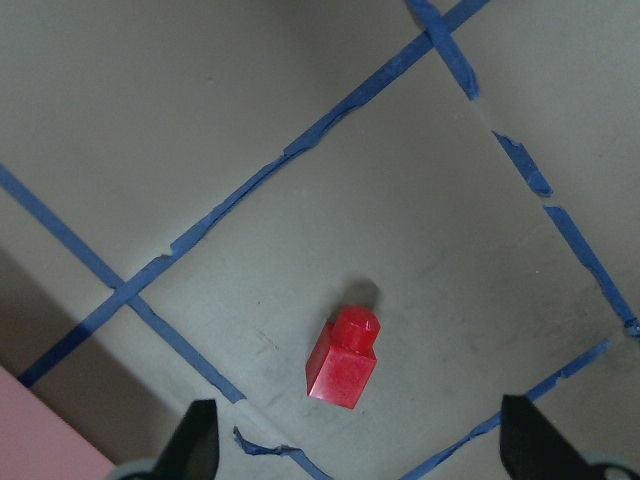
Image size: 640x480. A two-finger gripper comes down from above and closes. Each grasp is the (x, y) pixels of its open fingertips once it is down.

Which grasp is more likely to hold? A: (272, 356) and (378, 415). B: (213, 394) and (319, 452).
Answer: A

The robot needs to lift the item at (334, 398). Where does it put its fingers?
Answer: [[301, 340], [387, 367]]

